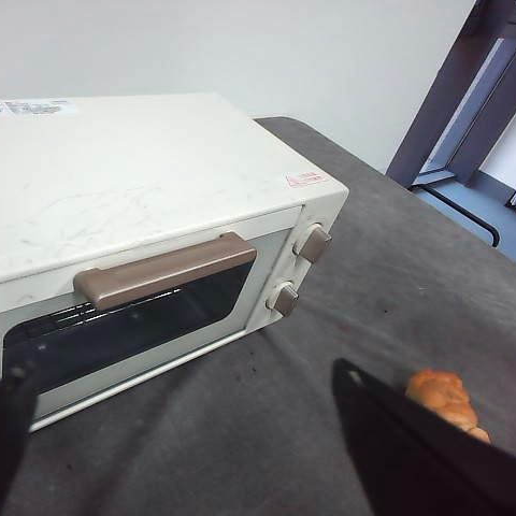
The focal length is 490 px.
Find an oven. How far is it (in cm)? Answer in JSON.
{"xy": [83, 226], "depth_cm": 30.6}
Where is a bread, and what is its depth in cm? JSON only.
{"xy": [446, 401], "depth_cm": 48.7}
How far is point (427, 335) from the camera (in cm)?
64.8
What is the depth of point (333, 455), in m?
0.468
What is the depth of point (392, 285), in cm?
71.8
